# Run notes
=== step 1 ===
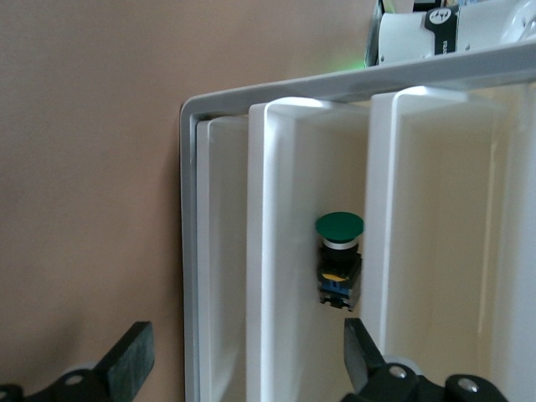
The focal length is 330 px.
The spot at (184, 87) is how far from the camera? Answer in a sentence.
The depth of the spot at (184, 87) is 250 mm.
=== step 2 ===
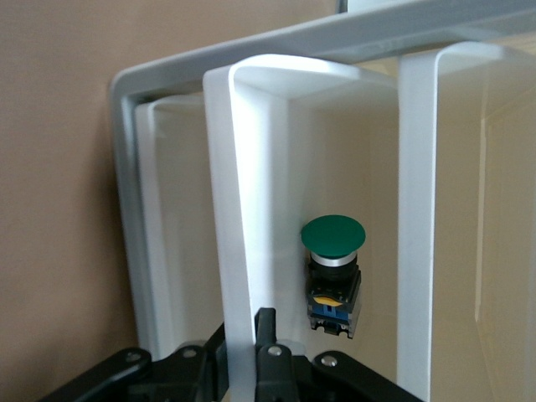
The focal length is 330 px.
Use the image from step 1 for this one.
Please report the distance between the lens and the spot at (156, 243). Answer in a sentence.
The z-distance from the camera to the spot at (156, 243) is 240 mm.
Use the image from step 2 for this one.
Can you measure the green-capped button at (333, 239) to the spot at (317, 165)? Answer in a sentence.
The 3D distance between the green-capped button at (333, 239) and the spot at (317, 165) comes to 53 mm.
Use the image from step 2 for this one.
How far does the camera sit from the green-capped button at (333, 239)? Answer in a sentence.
From the lens, the green-capped button at (333, 239) is about 200 mm away.
